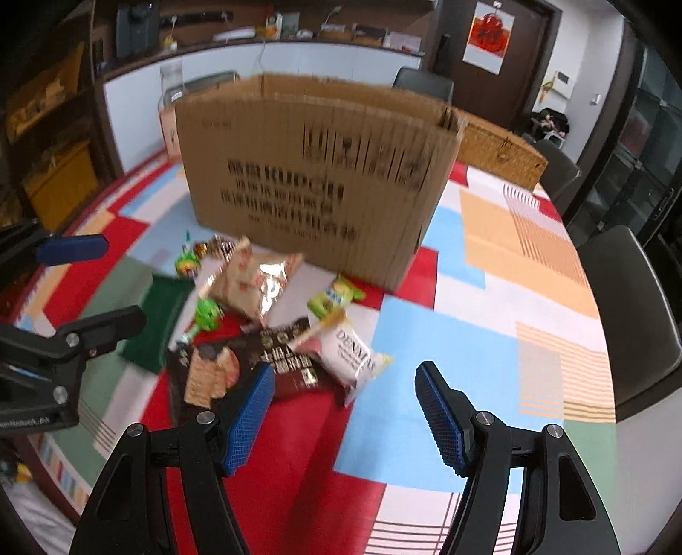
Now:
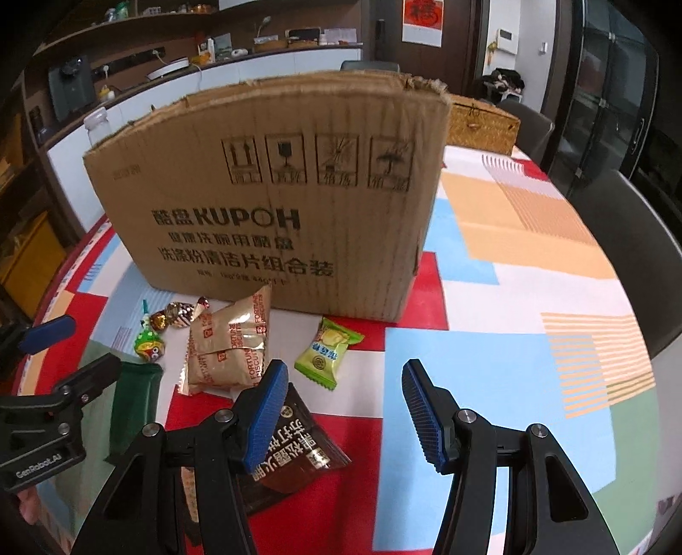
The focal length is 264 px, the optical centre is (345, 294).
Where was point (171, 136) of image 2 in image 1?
[267, 110]
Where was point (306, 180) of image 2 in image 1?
[355, 168]
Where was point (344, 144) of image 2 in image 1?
[385, 150]
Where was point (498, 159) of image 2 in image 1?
[518, 192]
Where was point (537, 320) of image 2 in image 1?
[511, 326]
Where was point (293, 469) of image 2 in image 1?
[288, 379]
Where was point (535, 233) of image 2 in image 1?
[531, 260]
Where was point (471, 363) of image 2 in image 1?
[446, 340]
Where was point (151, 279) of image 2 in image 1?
[199, 215]
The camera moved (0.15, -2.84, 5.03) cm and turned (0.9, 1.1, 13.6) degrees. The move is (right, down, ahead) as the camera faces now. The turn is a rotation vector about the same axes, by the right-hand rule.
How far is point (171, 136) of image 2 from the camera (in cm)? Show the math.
In image 1: (267, 110)
Lens distortion: too large to triangulate
Depth ≈ 8.8 cm
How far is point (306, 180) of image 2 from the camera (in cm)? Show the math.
In image 1: (355, 168)
Lens distortion: too large to triangulate
Depth ≈ 10.5 cm
